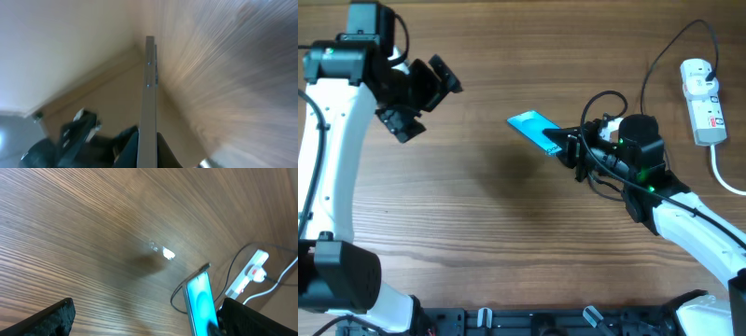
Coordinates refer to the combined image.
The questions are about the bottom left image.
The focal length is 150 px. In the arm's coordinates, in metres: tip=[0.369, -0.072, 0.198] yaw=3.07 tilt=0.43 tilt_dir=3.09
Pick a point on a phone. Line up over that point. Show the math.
Phone: at (201, 301)
Going straight down, the gripper lands at: (98, 224)
Error right in the picture ≈ 0.117 m
Error up in the picture ≈ -0.095 m
Picture right, in the arm's axes = (cos(yaw), sin(yaw)) = (cos(3.07), sin(3.07)) = (-0.997, 0.072)
Picture up, in the arm's axes = (-sin(yaw), cos(yaw)) = (-0.072, -0.997)
Move = error right × picture right + error up × picture up = 0.117 × (-0.997, 0.072) + (-0.095) × (-0.072, -0.997) = (-0.110, 0.103) m
Target = tip + move = (0.369, -0.072) + (-0.110, 0.103) = (0.259, 0.031) m
Distance to move = √((-0.110)² + 0.103²) = 0.151 m
Lined up before the move (within 0.02 m)? 0.151 ≥ 0.02, so no
